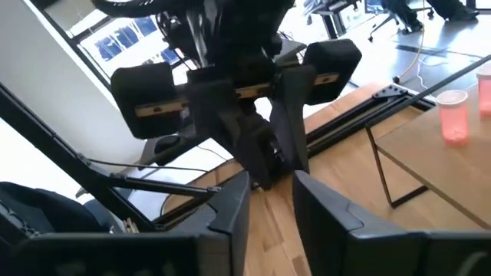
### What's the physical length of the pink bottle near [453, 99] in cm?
6.6 centimetres

